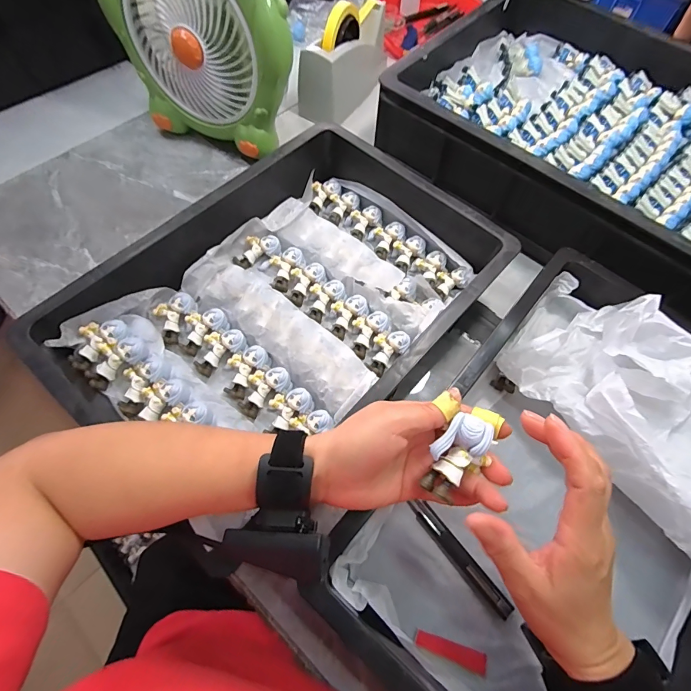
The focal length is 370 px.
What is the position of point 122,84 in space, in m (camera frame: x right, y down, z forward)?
(-0.443, -0.516, 0.763)

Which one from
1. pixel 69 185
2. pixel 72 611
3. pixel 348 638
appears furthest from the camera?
pixel 72 611

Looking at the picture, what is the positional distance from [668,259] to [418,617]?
47.0 centimetres

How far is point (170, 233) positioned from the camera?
0.426 metres

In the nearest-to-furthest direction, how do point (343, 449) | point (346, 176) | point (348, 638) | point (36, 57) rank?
point (343, 449), point (348, 638), point (346, 176), point (36, 57)

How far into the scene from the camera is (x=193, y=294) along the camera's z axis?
0.461 m

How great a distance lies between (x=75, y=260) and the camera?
54.3cm

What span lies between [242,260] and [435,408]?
0.346 m

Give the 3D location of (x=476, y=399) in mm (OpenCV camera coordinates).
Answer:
(153, 64, 432)

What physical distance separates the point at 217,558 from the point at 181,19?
0.626 m

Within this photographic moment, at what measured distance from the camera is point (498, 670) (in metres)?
0.314

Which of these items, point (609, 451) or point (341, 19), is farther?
point (341, 19)

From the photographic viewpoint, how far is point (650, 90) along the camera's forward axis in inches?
22.92

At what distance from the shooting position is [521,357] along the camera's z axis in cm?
38.8

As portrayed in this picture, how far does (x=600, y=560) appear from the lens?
0.693 ft

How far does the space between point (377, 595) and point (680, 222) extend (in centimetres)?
56.4

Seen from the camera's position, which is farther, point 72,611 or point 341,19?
point 72,611

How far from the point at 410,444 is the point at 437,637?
19.8 cm

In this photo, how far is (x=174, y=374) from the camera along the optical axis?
400mm

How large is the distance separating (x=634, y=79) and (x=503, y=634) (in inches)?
31.31

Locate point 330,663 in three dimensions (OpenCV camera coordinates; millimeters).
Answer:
(-13, 282, 319)

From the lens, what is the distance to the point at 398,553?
348mm

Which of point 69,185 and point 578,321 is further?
point 69,185
